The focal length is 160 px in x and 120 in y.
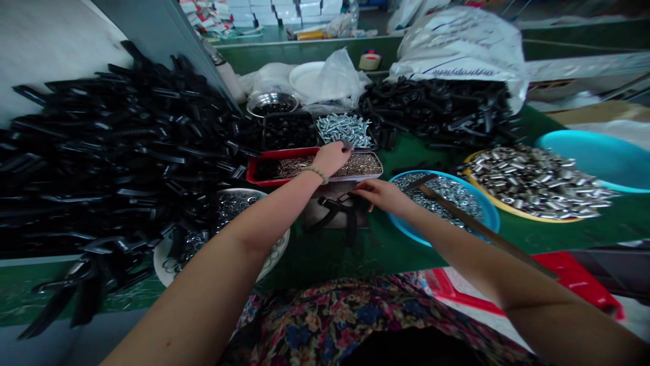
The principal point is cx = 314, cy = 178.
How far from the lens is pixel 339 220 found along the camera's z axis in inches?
14.37

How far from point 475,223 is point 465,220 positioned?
0.016 metres

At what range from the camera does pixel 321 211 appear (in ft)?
1.216

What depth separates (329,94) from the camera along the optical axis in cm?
53.9

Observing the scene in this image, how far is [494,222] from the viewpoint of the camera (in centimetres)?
35.0

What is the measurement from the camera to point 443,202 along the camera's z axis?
1.177 feet

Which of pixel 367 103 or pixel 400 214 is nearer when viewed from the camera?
pixel 400 214

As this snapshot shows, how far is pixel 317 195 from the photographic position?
15.88 inches

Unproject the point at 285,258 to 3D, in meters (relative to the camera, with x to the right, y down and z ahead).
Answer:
(-0.060, 0.223, 0.326)

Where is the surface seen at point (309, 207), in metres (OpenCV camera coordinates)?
(-0.012, 0.094, 0.374)

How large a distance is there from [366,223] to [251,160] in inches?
13.90

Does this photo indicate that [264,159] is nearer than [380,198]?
No

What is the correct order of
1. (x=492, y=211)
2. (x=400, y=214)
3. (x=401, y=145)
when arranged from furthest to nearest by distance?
1. (x=401, y=145)
2. (x=492, y=211)
3. (x=400, y=214)

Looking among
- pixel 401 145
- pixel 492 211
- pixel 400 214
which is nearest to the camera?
pixel 400 214

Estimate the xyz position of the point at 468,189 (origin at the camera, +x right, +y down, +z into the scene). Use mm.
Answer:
(395, 39, 397)

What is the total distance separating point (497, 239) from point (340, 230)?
301 mm

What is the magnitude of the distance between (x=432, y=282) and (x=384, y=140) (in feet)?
3.876

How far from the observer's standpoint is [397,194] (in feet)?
0.977

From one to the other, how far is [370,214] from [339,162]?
0.186 meters

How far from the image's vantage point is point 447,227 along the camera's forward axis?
26.2 cm

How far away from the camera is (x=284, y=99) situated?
0.586 meters

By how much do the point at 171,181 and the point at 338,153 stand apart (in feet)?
1.203

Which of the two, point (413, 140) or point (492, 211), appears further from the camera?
point (413, 140)
